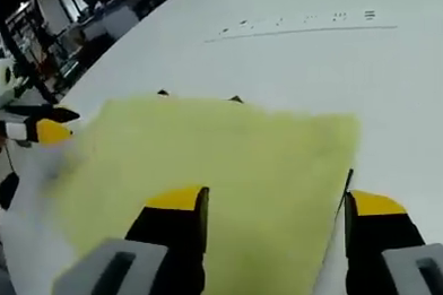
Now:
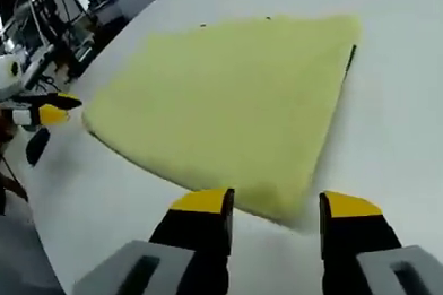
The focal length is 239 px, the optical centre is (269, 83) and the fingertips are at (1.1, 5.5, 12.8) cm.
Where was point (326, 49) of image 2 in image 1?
[320, 171]
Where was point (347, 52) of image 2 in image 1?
[344, 176]
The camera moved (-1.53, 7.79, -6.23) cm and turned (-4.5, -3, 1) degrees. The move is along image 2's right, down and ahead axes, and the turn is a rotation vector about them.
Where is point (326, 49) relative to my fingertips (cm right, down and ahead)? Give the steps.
Same point in image 1: (320, 171)
Lens distortion: small
Corrected for the turn = (320, 171) rotated by (4.5, 3, -1) degrees = (333, 150)
Disparity in y = 150 - 49 = 101 px
Pixels from centre = 150 - 83 = 67 px
Depth = (focal length * move down - pixels from centre * move ahead) / disparity = (239 * 7.79 - 67 * (-6.23)) / 101 = (1861.81 - (-417.41)) / 101 = 2279.22 / 101 = 22.6 cm
Right of the camera = (x - centre x) * depth / focal length = (326 - 269) * 22.6 / 239 = 5.4 cm
Down from the camera = (y - centre y) * depth / focal length = (49 - 83) * 22.6 / 239 = -3.2 cm
Offset = (right, down, depth) - fingertips = (5.4, -3.2, 22.6) - (1.1, 5.5, 12.8) = (4.3, -8.7, 9.8) cm
Would closing now pinch that exact spot? no
